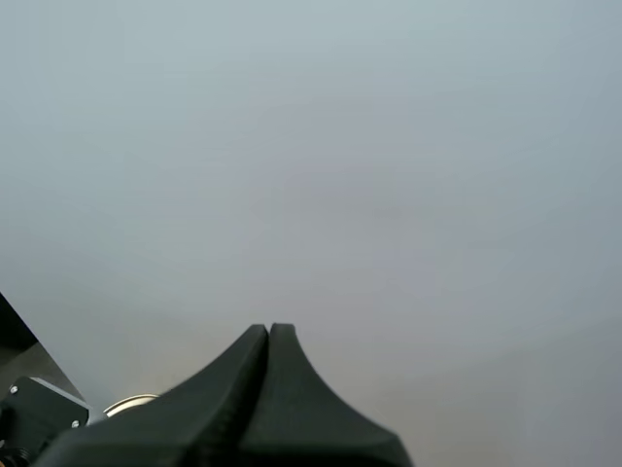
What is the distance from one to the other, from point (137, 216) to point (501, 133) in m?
0.364

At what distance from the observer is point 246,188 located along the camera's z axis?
33.9cm

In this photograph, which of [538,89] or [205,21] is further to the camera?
[205,21]

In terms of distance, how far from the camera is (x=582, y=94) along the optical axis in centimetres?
21.8

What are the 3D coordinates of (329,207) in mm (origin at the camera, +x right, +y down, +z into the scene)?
(14, -25, 317)

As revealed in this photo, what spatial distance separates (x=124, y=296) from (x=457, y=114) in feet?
1.561

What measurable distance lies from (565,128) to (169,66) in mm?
291

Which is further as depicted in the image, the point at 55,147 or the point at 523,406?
the point at 55,147

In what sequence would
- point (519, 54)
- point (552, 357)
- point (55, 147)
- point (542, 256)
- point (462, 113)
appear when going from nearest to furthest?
point (519, 54) → point (462, 113) → point (542, 256) → point (552, 357) → point (55, 147)

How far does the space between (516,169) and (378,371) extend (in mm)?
252

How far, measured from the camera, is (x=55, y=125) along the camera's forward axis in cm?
38.6

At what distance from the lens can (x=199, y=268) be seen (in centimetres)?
42.3

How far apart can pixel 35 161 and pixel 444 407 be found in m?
0.532

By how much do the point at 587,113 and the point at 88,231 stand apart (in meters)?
0.509

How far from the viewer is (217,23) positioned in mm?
274

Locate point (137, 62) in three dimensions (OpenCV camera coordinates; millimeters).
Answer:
(-148, -147, 314)

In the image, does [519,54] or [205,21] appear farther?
[205,21]

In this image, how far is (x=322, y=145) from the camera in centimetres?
29.2

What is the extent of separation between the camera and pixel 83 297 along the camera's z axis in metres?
0.568

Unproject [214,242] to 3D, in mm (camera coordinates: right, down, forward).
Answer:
(-103, 6, 391)

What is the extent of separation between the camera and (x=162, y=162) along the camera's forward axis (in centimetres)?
35.9

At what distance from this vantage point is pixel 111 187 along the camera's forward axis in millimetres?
405

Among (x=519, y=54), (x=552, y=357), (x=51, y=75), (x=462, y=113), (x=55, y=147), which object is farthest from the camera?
(x=55, y=147)
